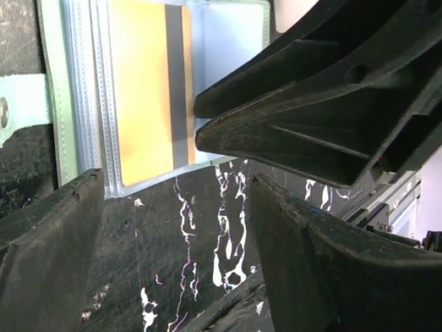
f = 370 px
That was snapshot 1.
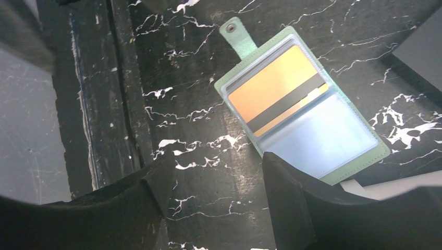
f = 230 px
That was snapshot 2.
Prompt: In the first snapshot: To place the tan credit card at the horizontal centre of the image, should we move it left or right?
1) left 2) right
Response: 2

